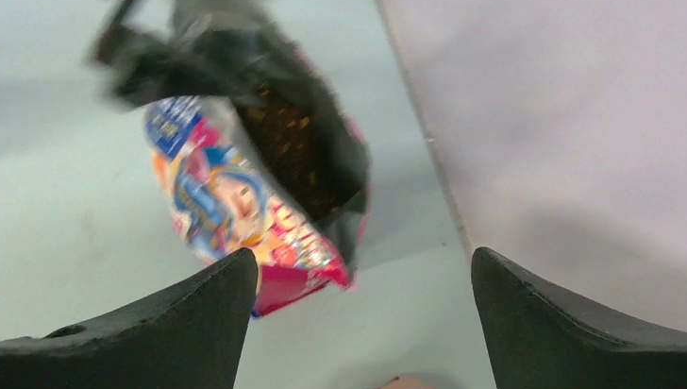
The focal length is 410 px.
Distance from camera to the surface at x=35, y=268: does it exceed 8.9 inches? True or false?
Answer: True
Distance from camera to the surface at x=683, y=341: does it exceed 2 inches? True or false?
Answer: True
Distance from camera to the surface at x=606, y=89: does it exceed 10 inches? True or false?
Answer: True
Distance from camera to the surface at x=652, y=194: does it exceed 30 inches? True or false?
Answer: False
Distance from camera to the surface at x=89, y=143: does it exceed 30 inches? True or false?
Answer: False
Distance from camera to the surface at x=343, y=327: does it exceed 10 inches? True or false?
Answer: True
